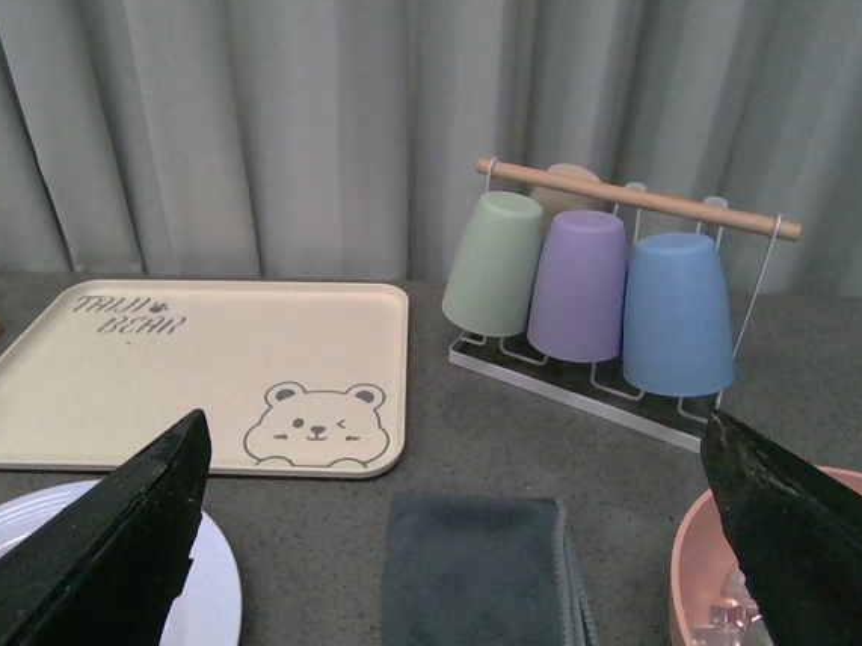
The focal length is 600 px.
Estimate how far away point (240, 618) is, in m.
0.33
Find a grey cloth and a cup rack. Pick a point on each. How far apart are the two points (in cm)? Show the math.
Grey cloth: pixel (477, 572), depth ≈ 37.8 cm
Cup rack: pixel (640, 195), depth ≈ 48.8 cm
Gap in the image plane ≈ 29.5 cm
Depth gap = 48.8 - 37.8 = 11.0 cm
Straight-line distance = √(gap in the image plane² + depth gap²) = √(29.5² + 11.0²) = 31.5 cm
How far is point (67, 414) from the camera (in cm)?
51.9
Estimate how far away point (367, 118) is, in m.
0.62
